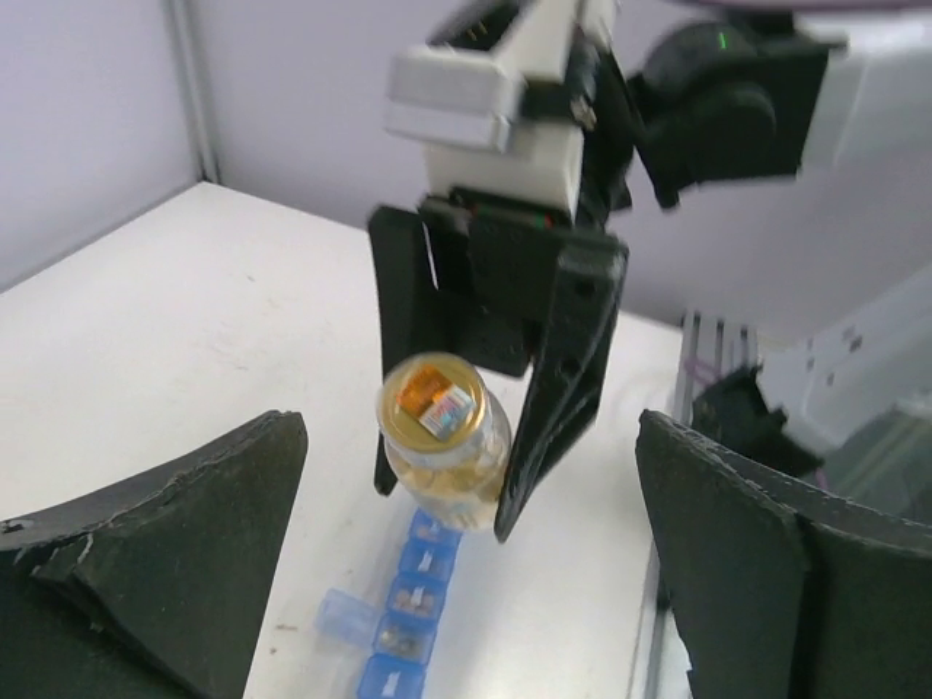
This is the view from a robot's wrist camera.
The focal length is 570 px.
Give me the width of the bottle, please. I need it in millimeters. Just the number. 50
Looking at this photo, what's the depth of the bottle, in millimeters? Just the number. 196
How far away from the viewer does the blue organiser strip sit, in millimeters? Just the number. 371
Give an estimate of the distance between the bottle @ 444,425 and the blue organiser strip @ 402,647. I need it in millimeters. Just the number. 244
